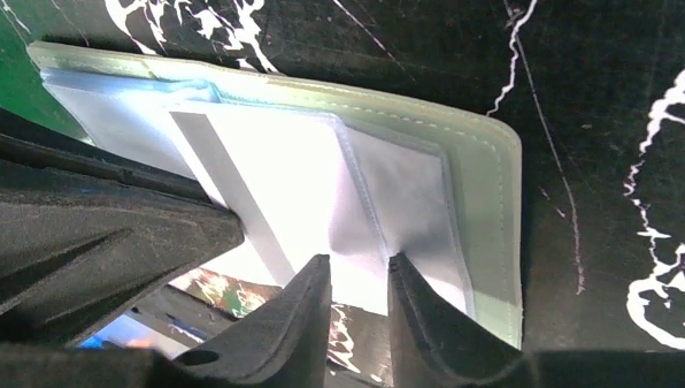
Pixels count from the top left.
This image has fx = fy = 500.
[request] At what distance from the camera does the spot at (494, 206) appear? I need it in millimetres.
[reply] About 114 mm
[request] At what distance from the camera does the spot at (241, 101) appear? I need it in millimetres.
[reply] About 129 mm
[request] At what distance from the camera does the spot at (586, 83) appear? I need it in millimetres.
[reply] About 81 mm
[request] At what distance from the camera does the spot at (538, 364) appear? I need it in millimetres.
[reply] About 39 mm
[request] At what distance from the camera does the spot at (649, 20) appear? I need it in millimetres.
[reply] About 69 mm
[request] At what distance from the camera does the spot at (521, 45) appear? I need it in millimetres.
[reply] About 82 mm
